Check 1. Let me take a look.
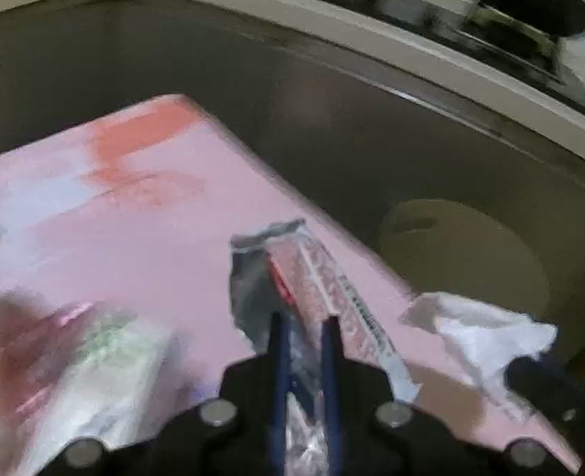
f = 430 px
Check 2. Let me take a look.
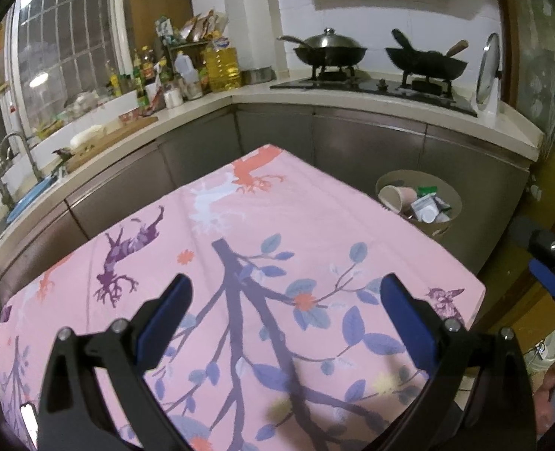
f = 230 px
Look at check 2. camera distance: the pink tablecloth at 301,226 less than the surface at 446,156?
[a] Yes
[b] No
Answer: a
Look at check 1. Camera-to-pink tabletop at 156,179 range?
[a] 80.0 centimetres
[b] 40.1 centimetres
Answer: b
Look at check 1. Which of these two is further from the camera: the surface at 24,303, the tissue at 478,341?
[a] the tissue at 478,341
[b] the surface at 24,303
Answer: b
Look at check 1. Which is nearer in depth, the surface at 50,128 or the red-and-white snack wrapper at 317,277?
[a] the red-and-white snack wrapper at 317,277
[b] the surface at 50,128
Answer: a
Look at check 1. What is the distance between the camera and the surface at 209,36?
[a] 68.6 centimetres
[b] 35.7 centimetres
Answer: a
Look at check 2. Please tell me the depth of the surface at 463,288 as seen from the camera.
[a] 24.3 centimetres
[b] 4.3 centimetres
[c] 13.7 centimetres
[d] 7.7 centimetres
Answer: a
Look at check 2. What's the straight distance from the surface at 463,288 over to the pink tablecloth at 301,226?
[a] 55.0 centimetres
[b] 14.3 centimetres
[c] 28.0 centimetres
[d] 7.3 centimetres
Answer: c
